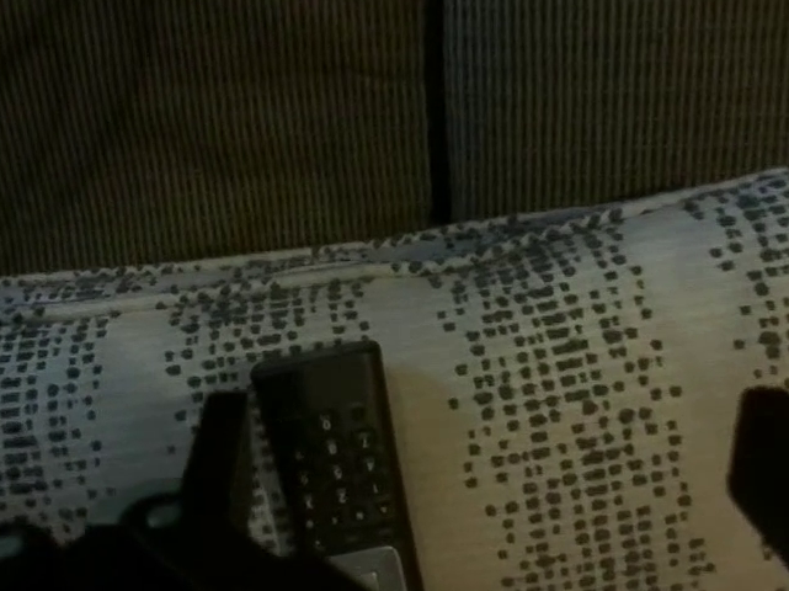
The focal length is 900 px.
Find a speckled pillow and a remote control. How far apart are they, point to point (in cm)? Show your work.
Speckled pillow: pixel (581, 384), depth ~ 35.7 cm
Remote control: pixel (339, 477), depth ~ 34.5 cm
Gap across the image ~ 10.2 cm
Depth gap = 35.7 - 34.5 = 1.2 cm
Straight-line distance = sqrt(gap across the image**2 + depth gap**2) = sqrt(10.2**2 + 1.2**2) = 10.3 cm
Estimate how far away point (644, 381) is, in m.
0.360
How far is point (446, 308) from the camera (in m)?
0.375
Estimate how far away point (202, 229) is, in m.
0.530
